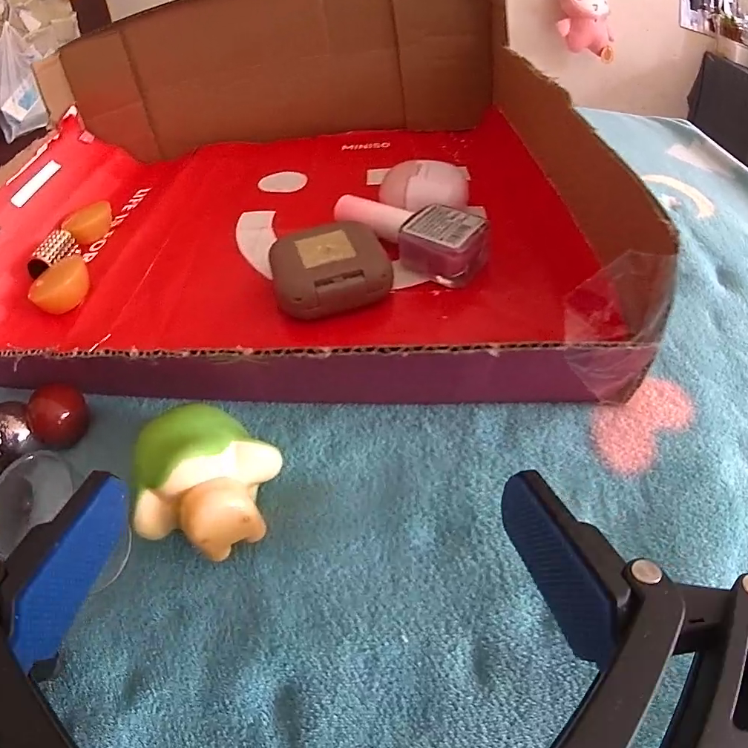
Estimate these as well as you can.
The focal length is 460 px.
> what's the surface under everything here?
A fuzzy blue-green blanket with some pale and pink shapes on it.
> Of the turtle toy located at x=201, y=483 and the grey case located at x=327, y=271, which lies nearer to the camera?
The turtle toy
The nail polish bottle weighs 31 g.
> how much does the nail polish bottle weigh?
31 g
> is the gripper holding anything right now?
no, jaws open and empty
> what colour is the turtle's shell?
The shell is green.
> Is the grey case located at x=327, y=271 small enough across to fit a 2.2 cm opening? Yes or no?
No
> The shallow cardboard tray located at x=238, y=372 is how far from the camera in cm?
13.7 cm
